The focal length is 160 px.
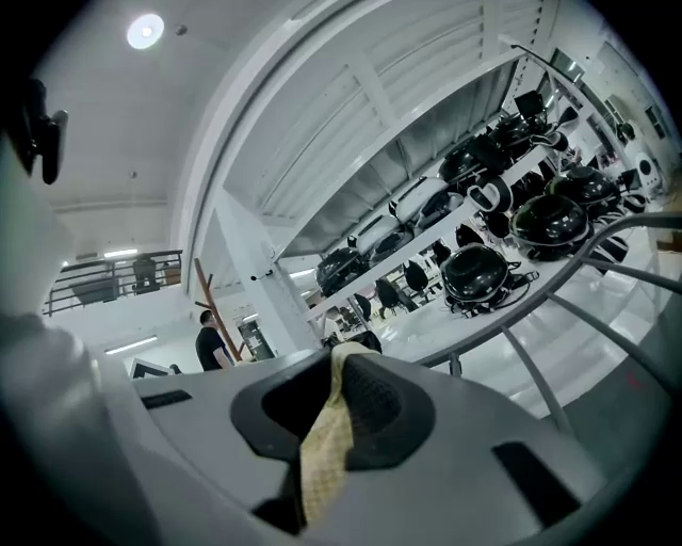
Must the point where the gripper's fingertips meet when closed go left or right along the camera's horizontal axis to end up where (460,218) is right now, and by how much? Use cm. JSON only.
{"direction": "right", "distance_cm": 42.9}

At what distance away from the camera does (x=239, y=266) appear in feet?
3.322

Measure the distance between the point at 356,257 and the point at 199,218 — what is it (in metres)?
1.794

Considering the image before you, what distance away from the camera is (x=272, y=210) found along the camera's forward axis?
6.688ft

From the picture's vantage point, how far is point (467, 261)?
0.630m

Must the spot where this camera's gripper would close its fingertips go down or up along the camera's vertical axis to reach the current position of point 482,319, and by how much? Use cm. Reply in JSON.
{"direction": "down", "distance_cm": 14.9}

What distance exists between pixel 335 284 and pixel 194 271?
229.6cm

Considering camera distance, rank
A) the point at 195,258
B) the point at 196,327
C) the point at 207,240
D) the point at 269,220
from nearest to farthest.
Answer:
the point at 195,258, the point at 207,240, the point at 269,220, the point at 196,327

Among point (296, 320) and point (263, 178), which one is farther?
point (263, 178)

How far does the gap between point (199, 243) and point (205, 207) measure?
45.7 centimetres

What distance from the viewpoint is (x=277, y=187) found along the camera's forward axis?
5.704 ft

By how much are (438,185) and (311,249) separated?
0.950m

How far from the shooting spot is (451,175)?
0.571 m

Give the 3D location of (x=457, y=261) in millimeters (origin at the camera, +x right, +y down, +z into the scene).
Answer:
(568, -38, 680)

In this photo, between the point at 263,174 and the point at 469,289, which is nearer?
the point at 469,289

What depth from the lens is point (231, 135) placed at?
3.007 feet

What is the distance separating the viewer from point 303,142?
1.377m

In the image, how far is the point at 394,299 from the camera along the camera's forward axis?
1.220 metres

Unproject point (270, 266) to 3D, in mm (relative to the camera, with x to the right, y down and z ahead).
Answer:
(-464, -23, 1006)

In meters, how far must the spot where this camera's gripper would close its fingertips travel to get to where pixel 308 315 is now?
0.835

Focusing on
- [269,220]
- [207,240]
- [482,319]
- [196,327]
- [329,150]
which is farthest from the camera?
[196,327]

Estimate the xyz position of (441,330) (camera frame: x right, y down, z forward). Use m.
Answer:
(0.475, 0.285, 0.658)

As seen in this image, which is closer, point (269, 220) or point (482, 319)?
point (482, 319)

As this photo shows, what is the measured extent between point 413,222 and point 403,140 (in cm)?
40.1

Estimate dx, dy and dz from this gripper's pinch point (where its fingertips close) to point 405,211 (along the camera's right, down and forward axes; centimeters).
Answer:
(29.3, -30.9, 55.4)

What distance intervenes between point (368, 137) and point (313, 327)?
2238 mm

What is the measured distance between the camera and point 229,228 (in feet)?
3.384
